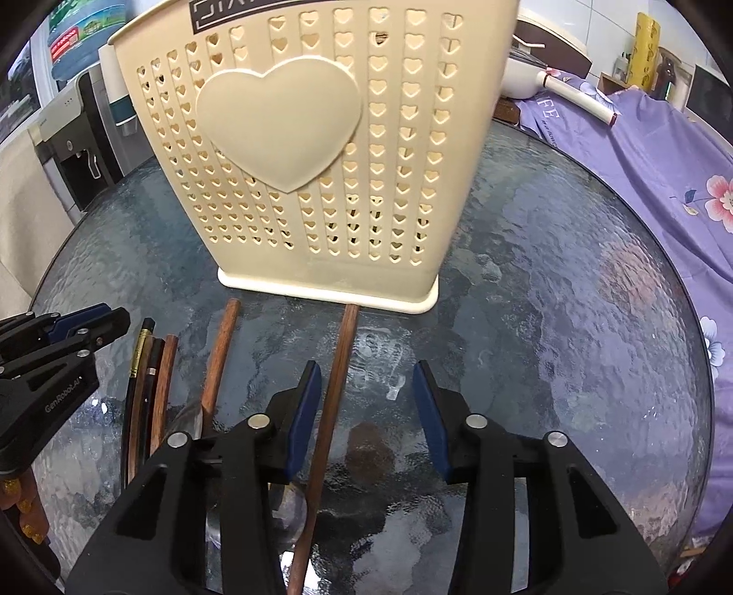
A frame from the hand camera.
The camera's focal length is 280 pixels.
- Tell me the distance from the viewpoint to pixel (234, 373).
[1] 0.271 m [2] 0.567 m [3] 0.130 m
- [3]
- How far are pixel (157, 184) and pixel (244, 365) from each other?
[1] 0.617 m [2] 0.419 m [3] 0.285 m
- [3]
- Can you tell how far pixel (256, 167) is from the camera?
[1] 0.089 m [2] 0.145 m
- [1]
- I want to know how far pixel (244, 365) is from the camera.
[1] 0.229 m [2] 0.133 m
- [2]
